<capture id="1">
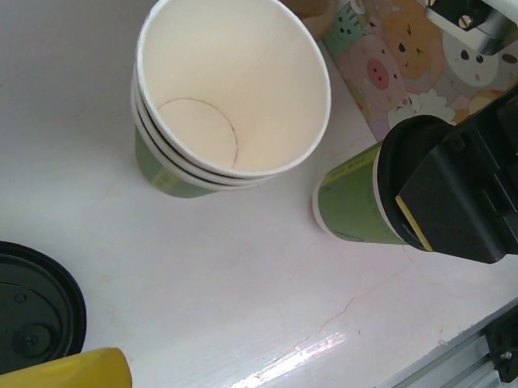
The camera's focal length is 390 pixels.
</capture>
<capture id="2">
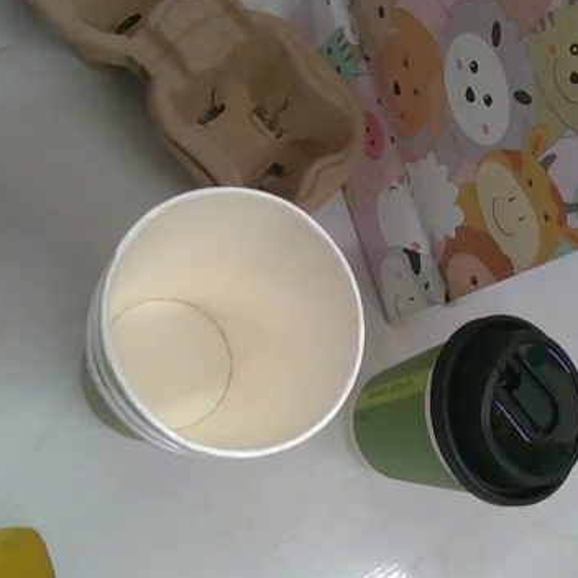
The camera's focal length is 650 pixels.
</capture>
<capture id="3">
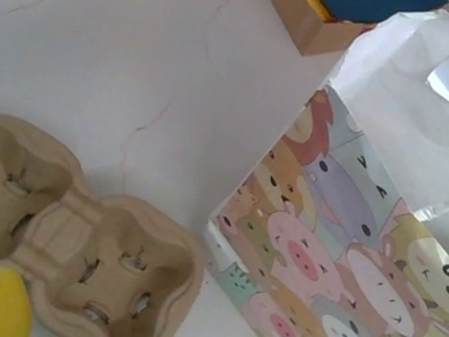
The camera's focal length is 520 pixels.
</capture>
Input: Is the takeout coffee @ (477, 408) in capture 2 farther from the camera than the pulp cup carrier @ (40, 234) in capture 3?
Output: no
